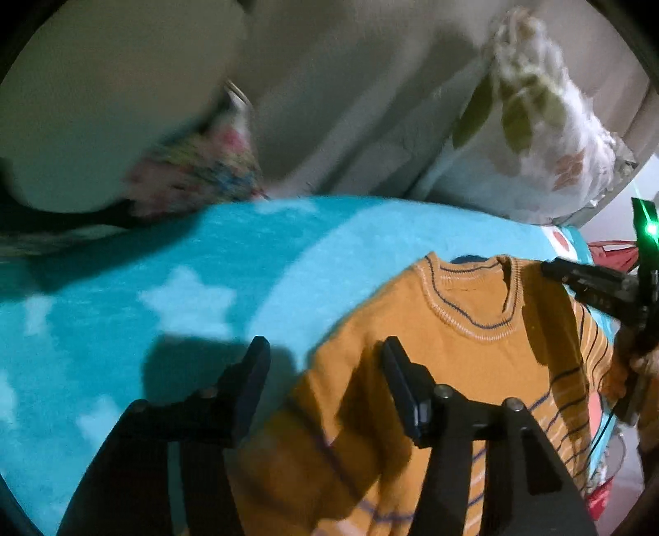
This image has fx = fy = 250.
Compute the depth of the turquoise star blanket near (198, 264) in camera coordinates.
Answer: About 14.2 centimeters.
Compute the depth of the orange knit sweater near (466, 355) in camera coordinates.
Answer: About 14.6 centimeters.
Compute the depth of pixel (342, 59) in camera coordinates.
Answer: About 13.8 centimeters.
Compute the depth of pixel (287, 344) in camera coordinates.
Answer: About 13.5 centimeters.
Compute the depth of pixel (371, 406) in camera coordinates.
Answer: About 11.1 centimeters.
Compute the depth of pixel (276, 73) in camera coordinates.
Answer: About 13.9 centimeters.
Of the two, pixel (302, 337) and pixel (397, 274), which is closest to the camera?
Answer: Should be pixel (302, 337).
